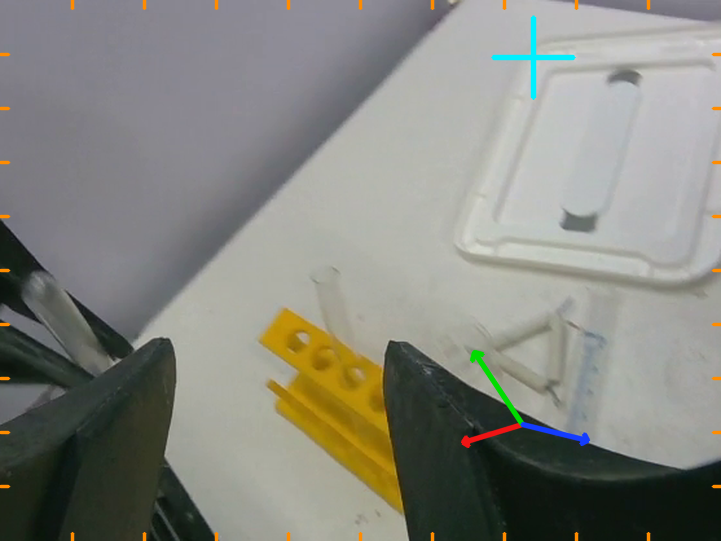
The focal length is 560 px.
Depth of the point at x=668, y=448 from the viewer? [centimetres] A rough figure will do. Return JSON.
{"answer_cm": 42}
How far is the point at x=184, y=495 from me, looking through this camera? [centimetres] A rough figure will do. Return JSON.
{"answer_cm": 53}
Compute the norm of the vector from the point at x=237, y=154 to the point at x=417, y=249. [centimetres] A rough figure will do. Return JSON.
{"answer_cm": 28}
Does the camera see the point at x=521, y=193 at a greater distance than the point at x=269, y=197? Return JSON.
{"answer": false}
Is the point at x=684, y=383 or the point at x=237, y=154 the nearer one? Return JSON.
{"answer": "point at x=684, y=383"}
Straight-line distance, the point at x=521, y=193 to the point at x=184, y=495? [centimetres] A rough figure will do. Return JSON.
{"answer_cm": 45}
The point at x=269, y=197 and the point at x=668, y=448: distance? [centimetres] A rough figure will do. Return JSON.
{"answer_cm": 55}
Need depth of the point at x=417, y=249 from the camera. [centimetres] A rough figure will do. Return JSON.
{"answer_cm": 59}
